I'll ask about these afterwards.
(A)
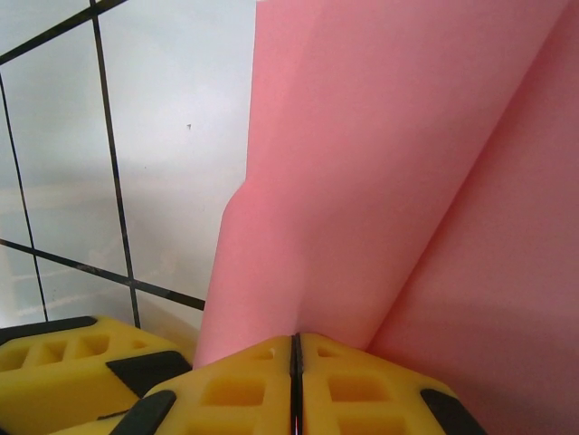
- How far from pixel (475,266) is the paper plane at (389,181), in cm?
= 2.3
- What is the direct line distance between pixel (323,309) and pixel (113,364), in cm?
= 6.9
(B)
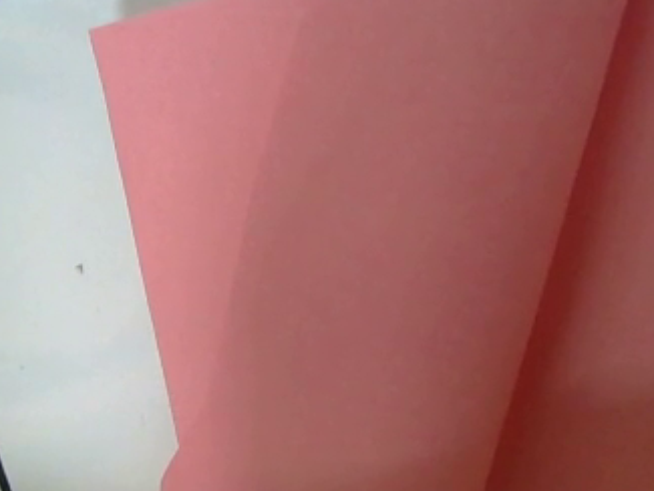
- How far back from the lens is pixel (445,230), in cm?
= 7.2
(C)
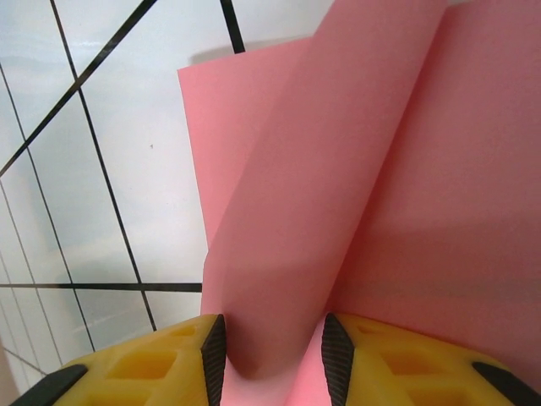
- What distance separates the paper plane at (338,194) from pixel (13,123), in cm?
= 24.8
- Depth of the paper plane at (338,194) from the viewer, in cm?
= 7.8
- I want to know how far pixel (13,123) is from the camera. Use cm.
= 22.6
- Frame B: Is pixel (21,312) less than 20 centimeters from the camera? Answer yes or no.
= Yes
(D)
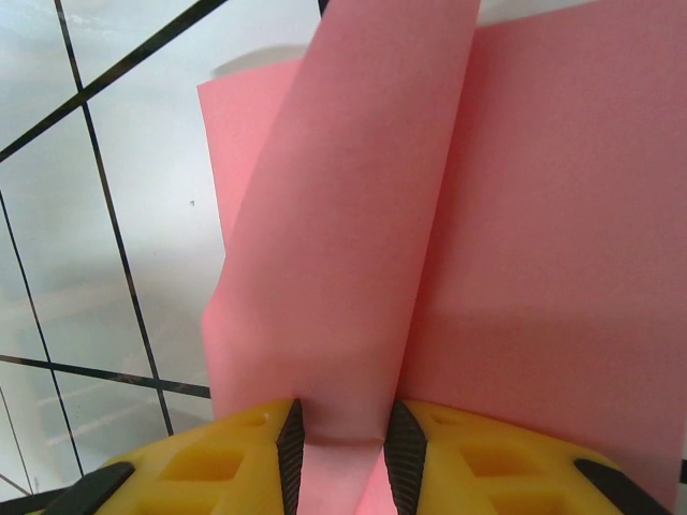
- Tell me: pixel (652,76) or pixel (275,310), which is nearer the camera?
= pixel (652,76)
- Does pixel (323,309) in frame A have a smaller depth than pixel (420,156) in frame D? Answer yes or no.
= No
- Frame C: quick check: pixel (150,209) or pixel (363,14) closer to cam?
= pixel (363,14)
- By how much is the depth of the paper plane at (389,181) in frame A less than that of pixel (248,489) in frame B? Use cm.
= 2.0
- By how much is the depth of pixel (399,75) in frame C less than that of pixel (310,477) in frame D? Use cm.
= 3.4
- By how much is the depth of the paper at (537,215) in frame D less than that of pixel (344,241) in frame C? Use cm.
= 2.0
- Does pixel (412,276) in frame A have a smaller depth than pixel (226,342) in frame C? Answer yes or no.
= Yes
